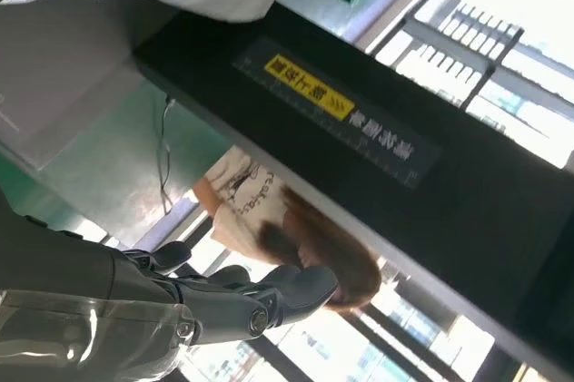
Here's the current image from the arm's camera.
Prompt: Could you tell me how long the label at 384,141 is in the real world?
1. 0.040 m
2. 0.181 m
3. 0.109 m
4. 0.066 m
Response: 2.

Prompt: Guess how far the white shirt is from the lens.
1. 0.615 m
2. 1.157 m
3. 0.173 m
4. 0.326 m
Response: 2.

